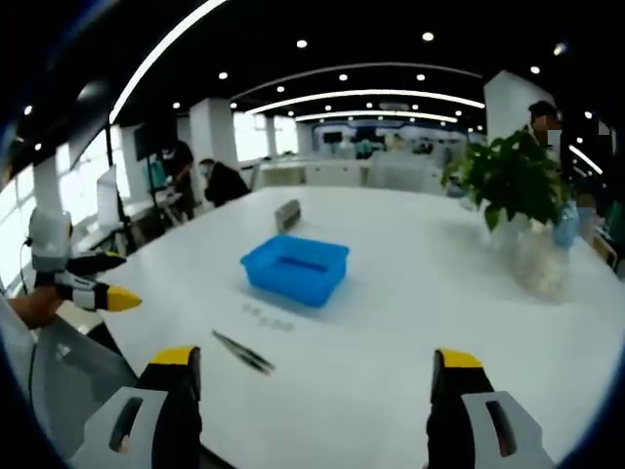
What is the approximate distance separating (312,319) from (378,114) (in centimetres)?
576.9

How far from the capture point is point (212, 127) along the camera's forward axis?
299.9 centimetres

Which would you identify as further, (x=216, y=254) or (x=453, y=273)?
(x=216, y=254)

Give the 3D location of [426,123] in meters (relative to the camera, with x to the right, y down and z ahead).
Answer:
(2.888, -3.263, 4.131)

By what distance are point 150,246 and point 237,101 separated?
4.453 meters

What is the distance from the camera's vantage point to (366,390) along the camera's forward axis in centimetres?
18.6

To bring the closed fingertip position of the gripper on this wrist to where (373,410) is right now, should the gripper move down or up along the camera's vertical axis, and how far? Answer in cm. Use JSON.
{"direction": "down", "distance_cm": 10.9}

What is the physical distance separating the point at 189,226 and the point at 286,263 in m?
0.570

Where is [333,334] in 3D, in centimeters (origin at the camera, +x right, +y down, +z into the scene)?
(2.4, 11.8, 26.6)

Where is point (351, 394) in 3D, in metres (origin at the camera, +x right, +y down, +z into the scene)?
(0.039, 0.160, 0.185)

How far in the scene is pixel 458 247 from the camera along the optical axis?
1.477 feet

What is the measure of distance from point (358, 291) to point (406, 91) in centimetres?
478.2

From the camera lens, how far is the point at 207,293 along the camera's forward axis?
356 mm

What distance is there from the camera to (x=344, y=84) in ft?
11.231

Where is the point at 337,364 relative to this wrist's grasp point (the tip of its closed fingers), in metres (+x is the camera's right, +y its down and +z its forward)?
(0.022, 0.079, 0.096)

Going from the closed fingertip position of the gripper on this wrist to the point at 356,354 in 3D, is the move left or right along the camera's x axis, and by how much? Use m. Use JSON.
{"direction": "right", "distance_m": 0.048}

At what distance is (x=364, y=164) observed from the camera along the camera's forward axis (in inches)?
103.88

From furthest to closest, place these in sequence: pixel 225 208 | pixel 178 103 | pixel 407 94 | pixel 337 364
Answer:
1. pixel 407 94
2. pixel 178 103
3. pixel 225 208
4. pixel 337 364

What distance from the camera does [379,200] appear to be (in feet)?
2.768

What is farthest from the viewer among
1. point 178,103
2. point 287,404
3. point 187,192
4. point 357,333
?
point 178,103

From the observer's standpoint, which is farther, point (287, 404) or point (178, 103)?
point (178, 103)

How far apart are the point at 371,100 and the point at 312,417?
5942mm

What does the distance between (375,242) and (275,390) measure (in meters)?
0.404

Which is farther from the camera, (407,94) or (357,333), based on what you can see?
(407,94)

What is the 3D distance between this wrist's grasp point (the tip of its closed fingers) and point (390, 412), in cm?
13.6

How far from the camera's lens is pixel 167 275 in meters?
0.417

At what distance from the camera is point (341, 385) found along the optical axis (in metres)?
0.196
